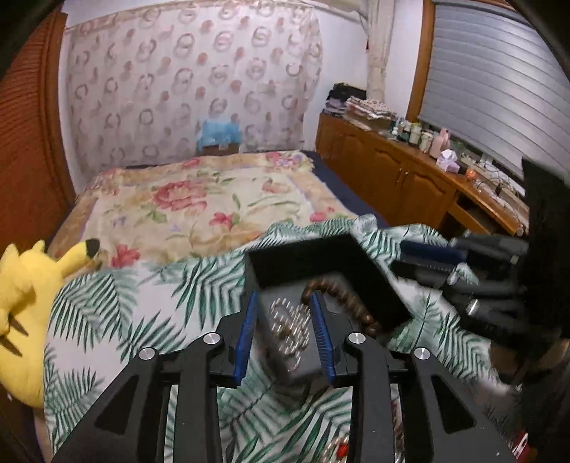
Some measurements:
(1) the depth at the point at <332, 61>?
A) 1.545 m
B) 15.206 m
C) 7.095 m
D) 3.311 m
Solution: A) 1.545 m
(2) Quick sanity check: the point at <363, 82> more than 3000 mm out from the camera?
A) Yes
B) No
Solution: B) No
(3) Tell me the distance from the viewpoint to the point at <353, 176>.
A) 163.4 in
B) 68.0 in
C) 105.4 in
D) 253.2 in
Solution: B) 68.0 in
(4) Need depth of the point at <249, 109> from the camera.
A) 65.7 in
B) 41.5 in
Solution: A) 65.7 in
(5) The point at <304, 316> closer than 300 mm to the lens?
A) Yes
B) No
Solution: A) Yes
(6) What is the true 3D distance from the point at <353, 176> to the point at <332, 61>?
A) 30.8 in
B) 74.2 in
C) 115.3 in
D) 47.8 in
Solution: D) 47.8 in
